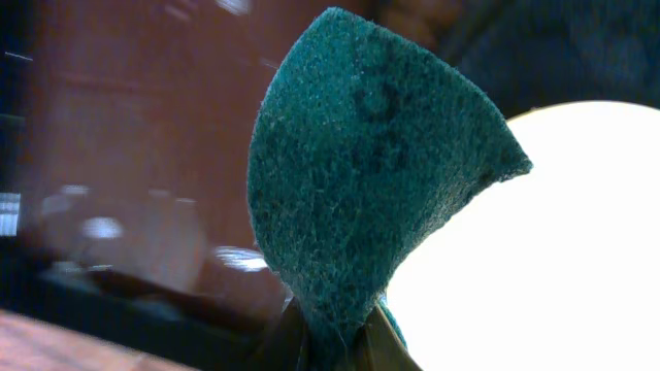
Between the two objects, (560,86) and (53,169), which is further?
(53,169)

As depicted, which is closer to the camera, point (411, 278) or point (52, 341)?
point (411, 278)

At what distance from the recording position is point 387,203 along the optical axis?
6.8cm

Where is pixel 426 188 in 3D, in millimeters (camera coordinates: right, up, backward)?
(19, 0, -70)

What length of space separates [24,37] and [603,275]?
1.093ft

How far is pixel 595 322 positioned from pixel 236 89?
234mm

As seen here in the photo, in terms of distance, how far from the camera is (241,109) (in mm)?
177

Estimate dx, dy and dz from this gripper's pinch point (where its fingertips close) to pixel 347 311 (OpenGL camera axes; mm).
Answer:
(4, 8, 26)

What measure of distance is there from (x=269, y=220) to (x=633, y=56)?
0.194m

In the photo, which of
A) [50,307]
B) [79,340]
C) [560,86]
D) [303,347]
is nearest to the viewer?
[303,347]

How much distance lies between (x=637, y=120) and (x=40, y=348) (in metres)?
0.387

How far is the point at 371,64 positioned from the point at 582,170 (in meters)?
0.160

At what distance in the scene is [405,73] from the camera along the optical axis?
7.0cm

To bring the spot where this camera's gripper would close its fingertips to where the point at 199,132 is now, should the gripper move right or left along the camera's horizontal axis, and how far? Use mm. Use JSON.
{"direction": "left", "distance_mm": 72}

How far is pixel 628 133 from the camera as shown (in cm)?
17.0

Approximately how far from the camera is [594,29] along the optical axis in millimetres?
159

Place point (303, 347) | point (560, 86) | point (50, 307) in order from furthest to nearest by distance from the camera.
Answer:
point (50, 307) → point (560, 86) → point (303, 347)

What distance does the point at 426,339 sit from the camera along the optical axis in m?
0.190

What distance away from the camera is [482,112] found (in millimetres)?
72

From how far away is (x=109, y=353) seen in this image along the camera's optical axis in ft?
0.726

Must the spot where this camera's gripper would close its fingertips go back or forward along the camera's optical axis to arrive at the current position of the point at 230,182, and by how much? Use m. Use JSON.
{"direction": "forward", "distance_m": 0.091}

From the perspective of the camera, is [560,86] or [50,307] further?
[50,307]

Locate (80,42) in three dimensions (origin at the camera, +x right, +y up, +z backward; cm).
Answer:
(-13.3, 7.6, -17.4)

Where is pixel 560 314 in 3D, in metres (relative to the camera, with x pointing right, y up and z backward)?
(0.126, -0.071, -0.184)

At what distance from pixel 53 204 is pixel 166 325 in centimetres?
9.8

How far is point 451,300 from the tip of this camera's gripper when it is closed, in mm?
116

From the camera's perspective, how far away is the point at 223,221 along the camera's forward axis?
191 millimetres
